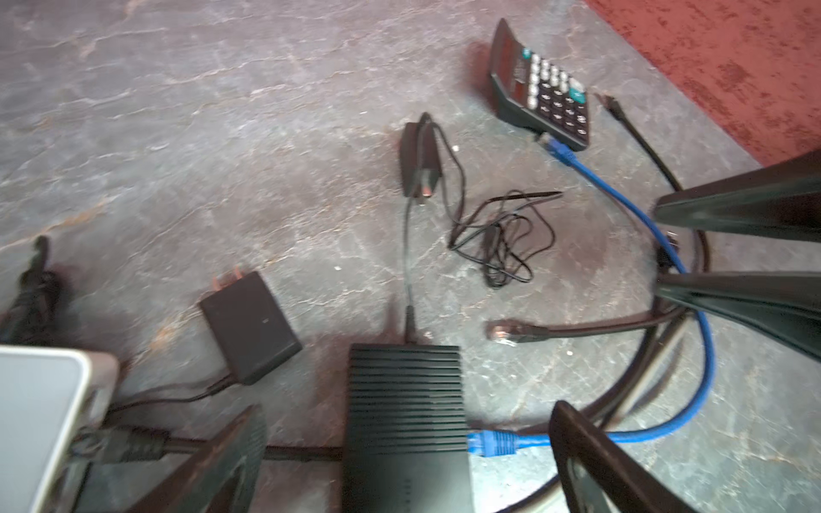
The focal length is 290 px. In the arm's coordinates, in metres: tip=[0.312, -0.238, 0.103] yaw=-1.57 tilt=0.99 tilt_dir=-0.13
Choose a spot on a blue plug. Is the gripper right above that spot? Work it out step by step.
Blue plug: pixel (491, 443)
Where the gripper would land: (379, 424)
Gap right in the picture ≈ 0.066 m
Gap up in the picture ≈ -0.009 m
Picture right, in the arm's axes = (cos(yaw), sin(yaw)) = (cos(-1.57), sin(-1.57)) = (0.001, -1.000)
Picture up, in the arm's axes = (-sin(yaw), cos(yaw)) = (1.000, 0.001)
Move = gap right × picture right + gap up × picture up = 0.066 × (0.001, -1.000) + (-0.009) × (1.000, 0.001) = (-0.009, -0.066) m
New position = tip + move = (0.312, -0.238) + (-0.009, -0.066) = (0.303, -0.304) m
Distance to move = √((-0.009)² + (-0.066)²) = 0.067 m
Lined up (within 0.02 m)? 0.067 ≥ 0.02, so no
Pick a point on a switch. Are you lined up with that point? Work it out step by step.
Switch: pixel (406, 413)
Where the gripper would land: (379, 424)
Gap right in the picture ≈ 0.015 m
Gap up in the picture ≈ 0.005 m
Picture right, in the arm's axes = (cos(yaw), sin(yaw)) = (cos(-1.57), sin(-1.57)) = (0.001, -1.000)
Picture up, in the arm's axes = (-sin(yaw), cos(yaw)) = (1.000, 0.001)
Move = gap right × picture right + gap up × picture up = 0.015 × (0.001, -1.000) + 0.005 × (1.000, 0.001) = (0.005, -0.015) m
New position = tip + move = (0.312, -0.238) + (0.005, -0.015) = (0.317, -0.253) m
Distance to move = √(0.005² + (-0.015)²) = 0.016 m
Lined up (within 0.02 m)? 0.016 < 0.02, so yes
